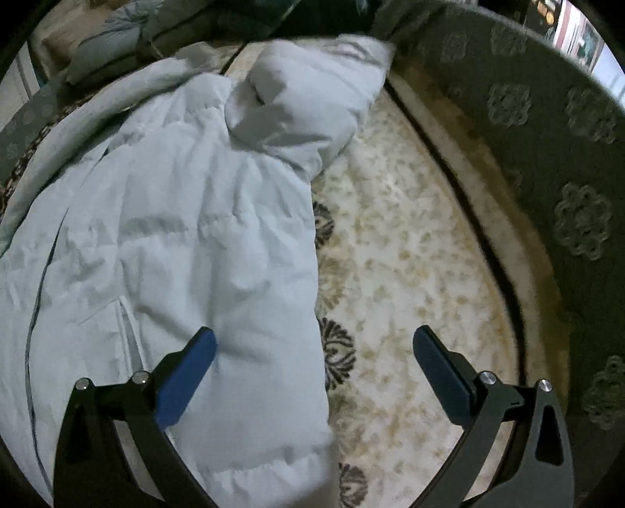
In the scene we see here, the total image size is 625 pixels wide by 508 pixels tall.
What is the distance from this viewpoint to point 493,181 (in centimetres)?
20.3

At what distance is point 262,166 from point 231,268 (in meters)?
0.08

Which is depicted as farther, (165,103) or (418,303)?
(165,103)

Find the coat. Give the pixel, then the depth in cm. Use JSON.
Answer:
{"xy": [188, 242], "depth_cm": 13.9}

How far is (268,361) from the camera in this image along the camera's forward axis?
0.327 ft

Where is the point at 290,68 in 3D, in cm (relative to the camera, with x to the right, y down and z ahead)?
(-2.1, -18.0, 17.8)

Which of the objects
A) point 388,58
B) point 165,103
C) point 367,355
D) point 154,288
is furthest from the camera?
point 388,58

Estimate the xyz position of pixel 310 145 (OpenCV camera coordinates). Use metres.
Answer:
(-0.002, -0.089, 0.178)

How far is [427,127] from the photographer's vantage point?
259 millimetres

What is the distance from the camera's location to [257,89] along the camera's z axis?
0.20m

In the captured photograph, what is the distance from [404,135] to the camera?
0.25 meters

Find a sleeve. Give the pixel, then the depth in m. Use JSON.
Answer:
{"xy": [309, 102], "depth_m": 0.167}

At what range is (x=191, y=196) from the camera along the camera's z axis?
0.497ft

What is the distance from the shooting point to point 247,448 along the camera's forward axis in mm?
79

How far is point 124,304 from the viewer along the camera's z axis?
0.384 feet

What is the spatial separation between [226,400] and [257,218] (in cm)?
10.3

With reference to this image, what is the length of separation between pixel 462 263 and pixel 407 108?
9.79 inches

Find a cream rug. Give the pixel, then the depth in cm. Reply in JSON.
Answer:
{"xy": [410, 274], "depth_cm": 17.2}

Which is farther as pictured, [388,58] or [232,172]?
[388,58]

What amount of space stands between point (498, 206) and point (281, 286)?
0.745 ft
